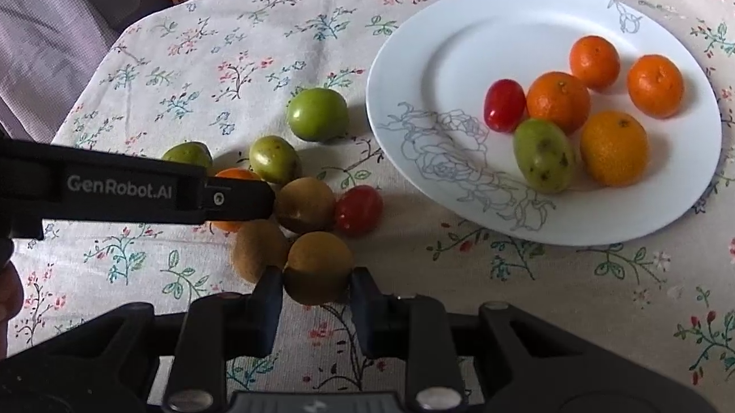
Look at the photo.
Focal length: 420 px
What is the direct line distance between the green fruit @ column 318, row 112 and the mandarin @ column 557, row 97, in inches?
about 5 in
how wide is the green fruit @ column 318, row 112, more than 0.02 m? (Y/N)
Y
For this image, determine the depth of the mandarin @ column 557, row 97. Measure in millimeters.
about 170 mm
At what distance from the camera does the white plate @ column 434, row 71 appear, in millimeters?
about 236 mm
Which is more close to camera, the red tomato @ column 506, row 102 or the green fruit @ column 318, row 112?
the red tomato
